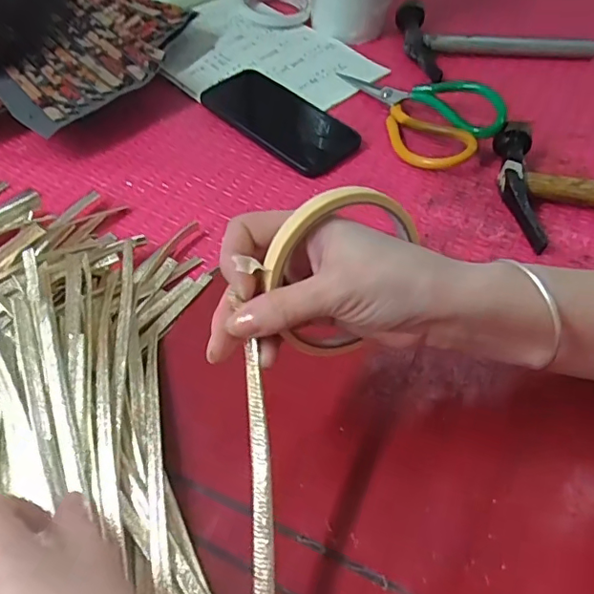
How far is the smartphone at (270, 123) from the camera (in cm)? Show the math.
Opposite edges: (220, 81), (342, 163)
Actual size parallel to the image plane: about 14.4 cm
Size in pixels = sqrt((342 - 220)^2 + (163 - 81)^2) = 147 px
Focal length: about 540 px
Depth = focal length * actual size / size in pixels = 540 * 14.4 / 147 = 52.9 cm
